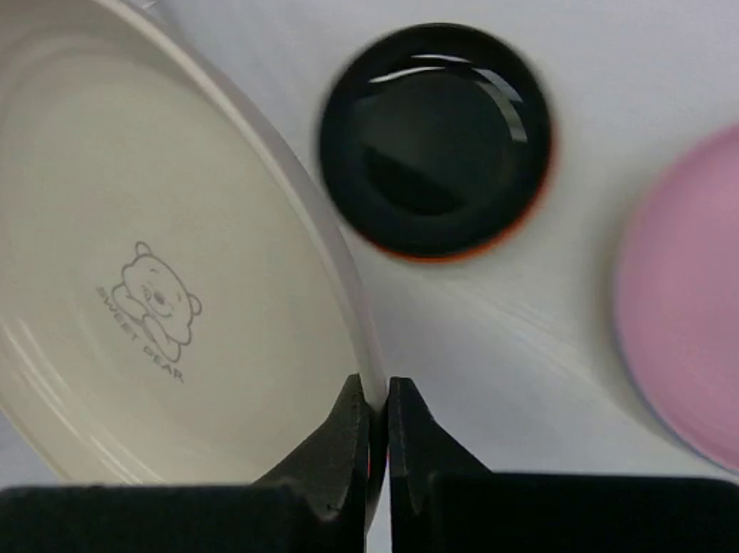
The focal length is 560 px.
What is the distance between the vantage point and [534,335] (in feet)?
1.166

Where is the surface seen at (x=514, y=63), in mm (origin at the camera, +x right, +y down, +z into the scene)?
(90, -132, 349)

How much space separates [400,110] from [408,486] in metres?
0.325

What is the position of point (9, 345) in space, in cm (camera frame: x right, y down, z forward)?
(-14.1, 2.7, 22.0)

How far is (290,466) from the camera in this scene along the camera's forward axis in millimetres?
86

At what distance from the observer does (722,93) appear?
13.65 inches

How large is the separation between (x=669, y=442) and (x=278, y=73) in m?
0.358

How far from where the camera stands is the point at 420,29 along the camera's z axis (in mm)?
360

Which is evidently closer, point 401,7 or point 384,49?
point 384,49

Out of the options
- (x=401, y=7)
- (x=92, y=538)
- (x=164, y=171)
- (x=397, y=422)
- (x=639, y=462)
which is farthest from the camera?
(x=401, y=7)

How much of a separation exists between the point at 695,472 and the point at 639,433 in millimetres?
39

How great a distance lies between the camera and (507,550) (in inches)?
1.22

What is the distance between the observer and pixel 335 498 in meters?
0.072

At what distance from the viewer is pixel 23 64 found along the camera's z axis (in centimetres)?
16.6

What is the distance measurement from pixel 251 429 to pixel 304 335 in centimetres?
5.0

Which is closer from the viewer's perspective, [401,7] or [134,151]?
[134,151]

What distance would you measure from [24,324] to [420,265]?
0.756 ft

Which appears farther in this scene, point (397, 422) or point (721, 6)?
point (721, 6)

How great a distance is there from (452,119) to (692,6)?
16.7 centimetres

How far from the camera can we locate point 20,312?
217 mm

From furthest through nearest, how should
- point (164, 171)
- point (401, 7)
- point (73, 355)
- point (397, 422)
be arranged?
point (401, 7), point (73, 355), point (164, 171), point (397, 422)

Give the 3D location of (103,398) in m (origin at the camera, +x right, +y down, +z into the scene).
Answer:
(-0.103, 0.047, 0.217)

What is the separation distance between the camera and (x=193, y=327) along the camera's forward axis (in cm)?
18.3
